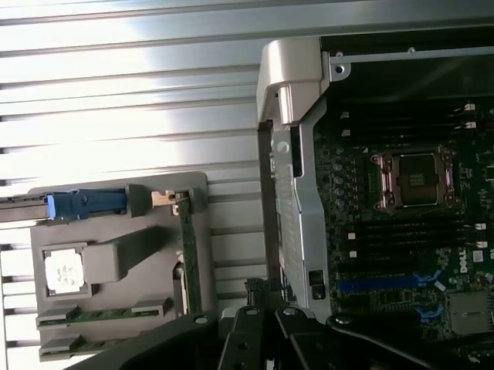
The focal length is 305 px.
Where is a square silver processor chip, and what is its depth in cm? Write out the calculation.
Location: (64, 272)
Endpoints: (61, 250), (67, 292)
Size in pixels = sqrt((67 - 61)^2 + (292 - 250)^2) = 42 px
True size ≈ 5.0 cm
Depth = focal length * true size / size in pixels = 305 * 5.0 / 42 = 36.3 cm
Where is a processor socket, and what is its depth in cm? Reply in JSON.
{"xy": [415, 177], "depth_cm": 35.1}
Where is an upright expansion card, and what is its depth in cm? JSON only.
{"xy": [187, 254], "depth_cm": 29.9}
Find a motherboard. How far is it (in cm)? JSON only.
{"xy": [362, 254], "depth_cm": 35.1}
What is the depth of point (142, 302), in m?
0.356
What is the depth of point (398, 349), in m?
0.081
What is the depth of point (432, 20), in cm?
36.2
